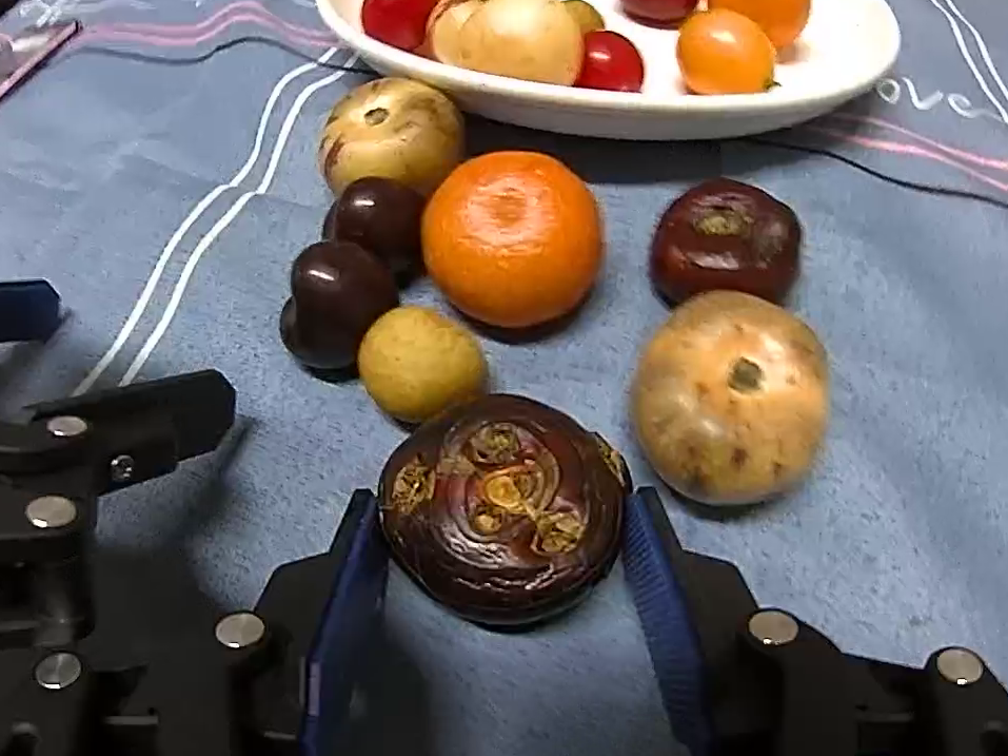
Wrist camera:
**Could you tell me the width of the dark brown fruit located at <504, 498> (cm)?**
4.4 cm

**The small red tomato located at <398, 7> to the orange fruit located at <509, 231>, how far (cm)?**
12.7 cm

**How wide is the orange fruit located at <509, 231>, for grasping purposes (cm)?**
4.3 cm

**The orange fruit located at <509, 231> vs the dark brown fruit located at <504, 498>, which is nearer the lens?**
the dark brown fruit

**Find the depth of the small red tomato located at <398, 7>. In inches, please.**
8.5 in

